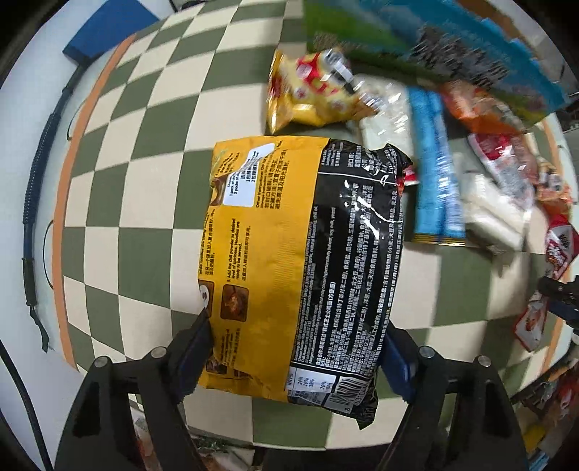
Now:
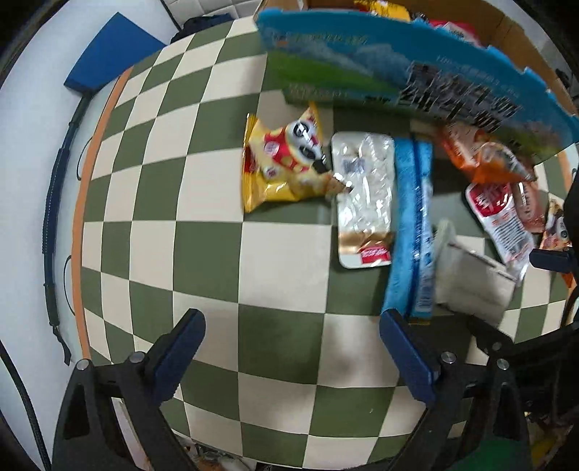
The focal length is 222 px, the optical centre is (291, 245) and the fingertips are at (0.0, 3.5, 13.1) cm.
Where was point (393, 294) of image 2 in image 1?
[425, 211]
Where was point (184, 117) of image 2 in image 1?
[196, 64]
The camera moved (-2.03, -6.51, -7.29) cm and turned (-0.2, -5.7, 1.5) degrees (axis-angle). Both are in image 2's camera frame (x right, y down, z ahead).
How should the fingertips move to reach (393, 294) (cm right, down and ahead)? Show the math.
In image 1: (425, 211)
Lens distortion: too large to triangulate
Estimated depth ≈ 16.2 cm
Right of the camera ≈ 8.3 cm
Down from the camera ≈ 4.0 cm
From the fingertips = (right, down, depth) − fingertips = (8.3, 4.0, 16.2) − (0.0, 3.5, 13.1) = (8.3, 0.5, 3.1) cm
Is that point where the fingertips would close? no
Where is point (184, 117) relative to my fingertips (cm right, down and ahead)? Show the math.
In image 1: (196, 64)
Lens distortion: too large to triangulate
Estimated depth ≈ 21.8 cm
Right of the camera ≈ -13.2 cm
Down from the camera ≈ -15.8 cm
From the fingertips = (right, down, depth) − fingertips = (-13.2, -15.8, 21.8) − (0.0, 3.5, 13.1) = (-13.2, -19.3, 8.7) cm
Is that point where the fingertips would close? no
